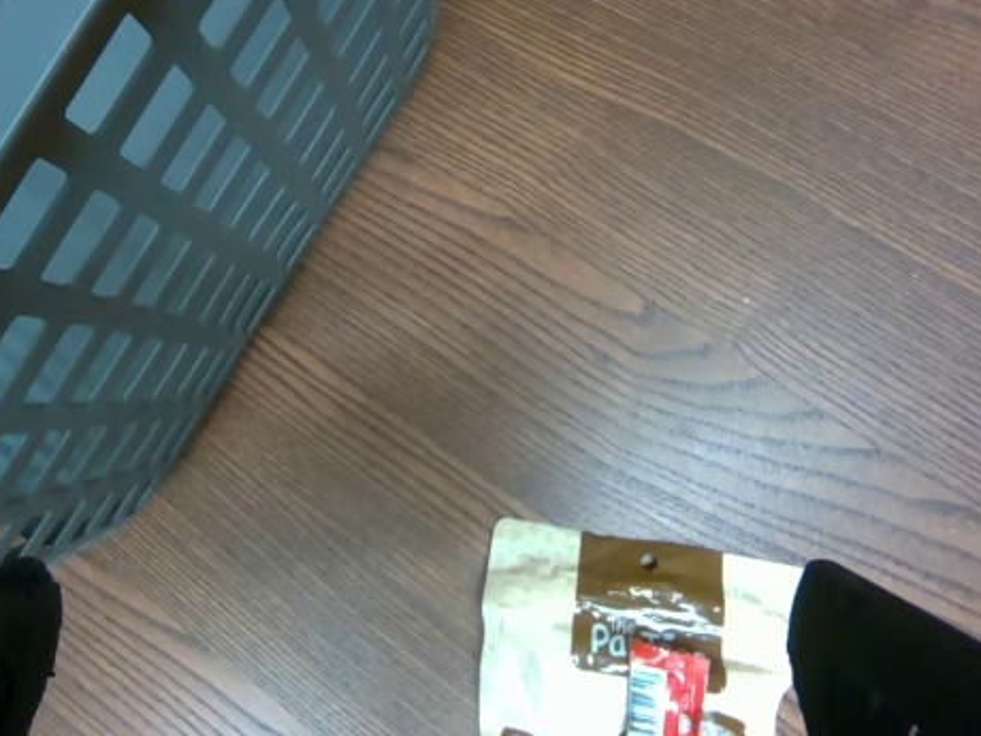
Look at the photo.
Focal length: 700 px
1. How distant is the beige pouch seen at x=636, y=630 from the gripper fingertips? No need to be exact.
About 27 centimetres from the beige pouch seen at x=636, y=630.
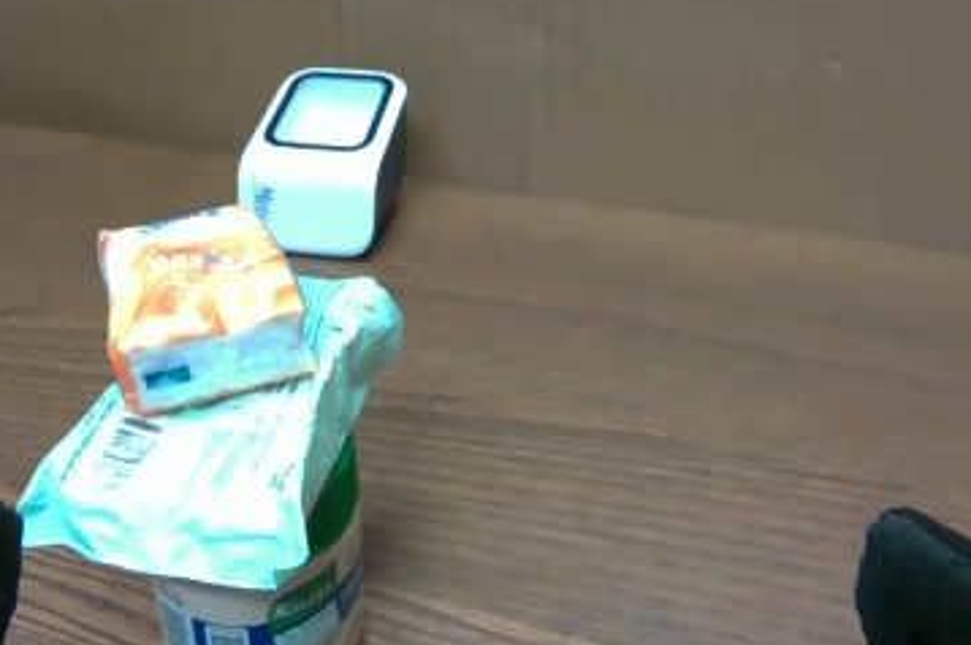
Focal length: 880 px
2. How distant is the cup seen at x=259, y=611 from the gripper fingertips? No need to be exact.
About 18 centimetres from the cup seen at x=259, y=611.
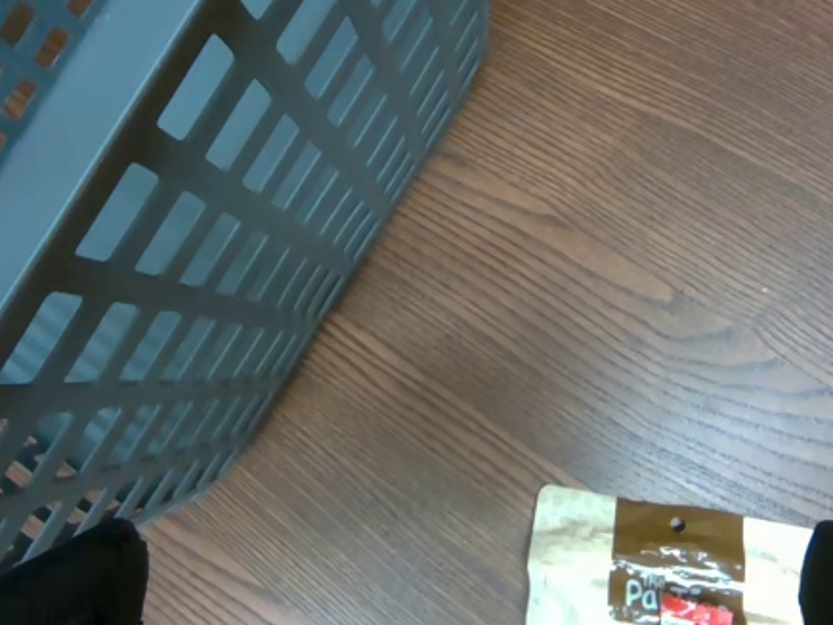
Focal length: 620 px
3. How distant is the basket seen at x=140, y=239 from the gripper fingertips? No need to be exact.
About 12 centimetres from the basket seen at x=140, y=239.
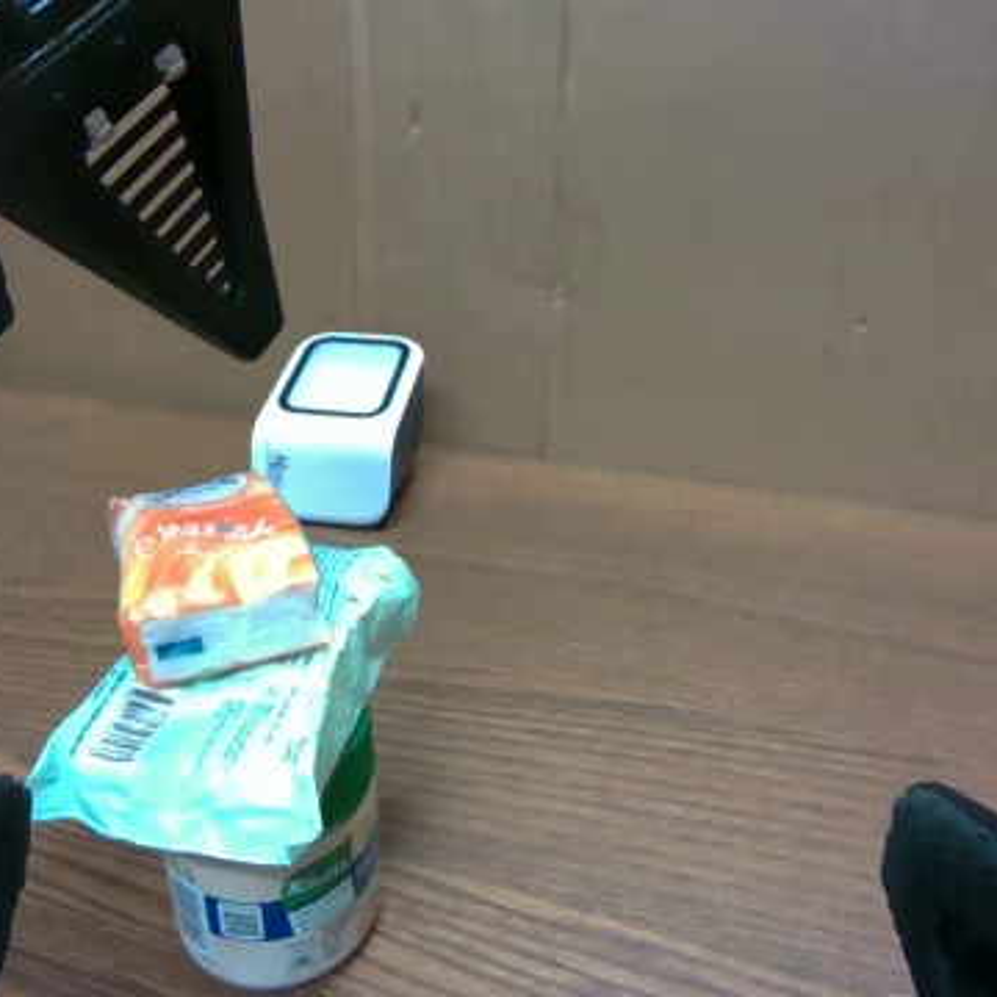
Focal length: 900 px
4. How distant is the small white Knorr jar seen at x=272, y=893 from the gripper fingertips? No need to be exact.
About 18 centimetres from the small white Knorr jar seen at x=272, y=893.
